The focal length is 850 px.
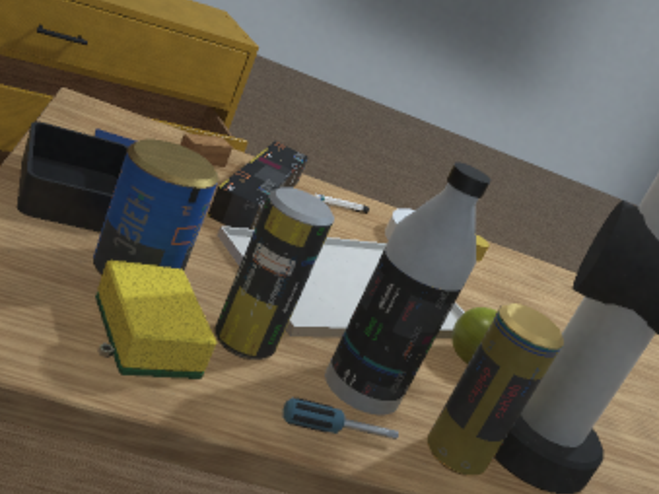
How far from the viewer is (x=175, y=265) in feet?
2.277

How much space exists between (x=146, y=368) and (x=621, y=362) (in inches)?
14.09

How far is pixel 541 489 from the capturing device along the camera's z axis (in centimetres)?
67.2

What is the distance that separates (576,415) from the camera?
0.665m

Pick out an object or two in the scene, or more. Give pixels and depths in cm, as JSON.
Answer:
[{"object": "bottle", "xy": [409, 296], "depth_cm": 63.1}, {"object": "tray", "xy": [72, 168], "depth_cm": 84.3}, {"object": "screwdriver", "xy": [327, 419], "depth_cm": 62.0}, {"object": "can", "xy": [156, 207], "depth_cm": 65.7}]

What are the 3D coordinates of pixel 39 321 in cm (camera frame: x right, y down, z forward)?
(-20.7, 5.4, 61.5)

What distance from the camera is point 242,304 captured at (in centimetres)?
65.5

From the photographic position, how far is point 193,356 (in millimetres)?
613

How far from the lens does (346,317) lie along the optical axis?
794mm

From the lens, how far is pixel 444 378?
773 mm

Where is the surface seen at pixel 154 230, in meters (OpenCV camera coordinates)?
(-0.136, -0.012, 0.666)

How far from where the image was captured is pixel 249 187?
88.6cm
